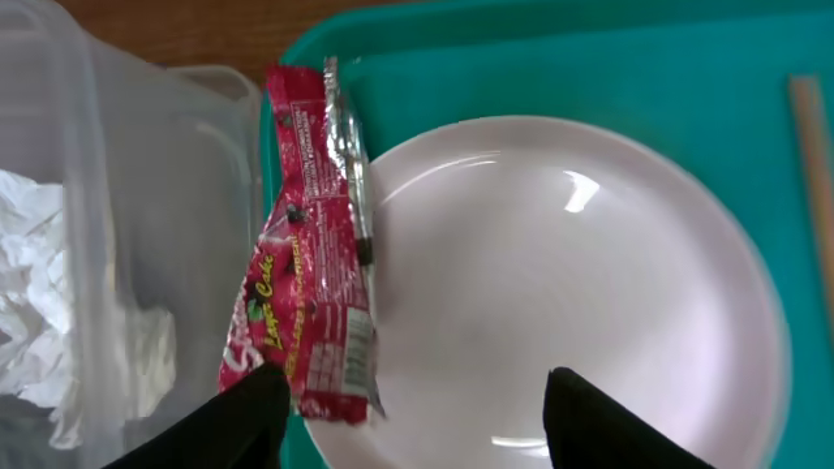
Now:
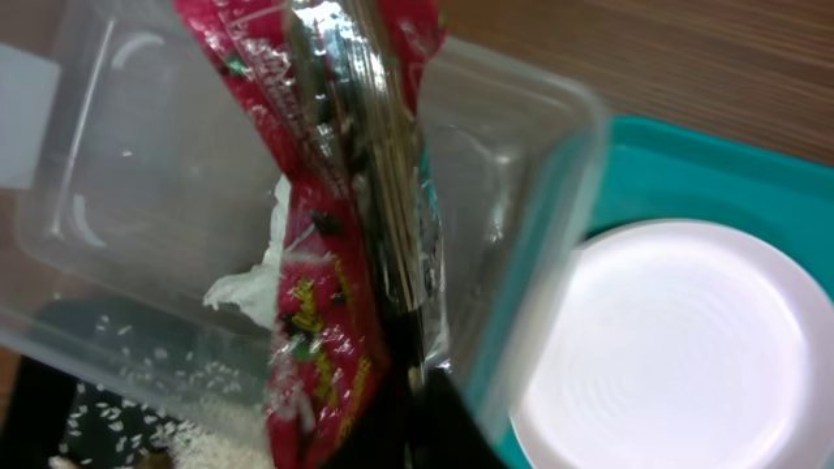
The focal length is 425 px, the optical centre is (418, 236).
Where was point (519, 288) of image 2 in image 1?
hidden
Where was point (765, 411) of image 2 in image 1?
[676, 355]
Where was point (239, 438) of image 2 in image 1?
out of view
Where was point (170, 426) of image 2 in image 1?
out of view
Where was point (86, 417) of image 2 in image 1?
out of view
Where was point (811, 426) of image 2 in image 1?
[736, 364]
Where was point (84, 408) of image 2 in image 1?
out of view
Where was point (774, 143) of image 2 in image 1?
out of view
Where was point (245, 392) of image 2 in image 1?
out of view
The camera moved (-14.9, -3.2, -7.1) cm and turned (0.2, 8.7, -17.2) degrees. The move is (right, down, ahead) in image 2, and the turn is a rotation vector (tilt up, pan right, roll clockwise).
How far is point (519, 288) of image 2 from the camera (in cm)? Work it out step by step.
Same point in image 1: hidden, so can't triangulate
Depth ≈ 26.5 cm
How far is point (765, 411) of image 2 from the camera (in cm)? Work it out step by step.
Same point in image 1: (676, 355)
Lens distortion: small
Corrected for the turn = (676, 355) rotated by (-0.2, -8.7, 17.2) degrees = (553, 406)
Disparity in x = 553 − 765 = -212 px
Pixels from centre = 553 − 418 = 135 px
Depth = (focal length × move right − pixels from centre × move ahead) / disparity = (425 × (-14.9) − 135 × (-7.1)) / (-212) = (-6332.5 − (-958.5)) / (-212) = -5374 / (-212) = 25.3 cm
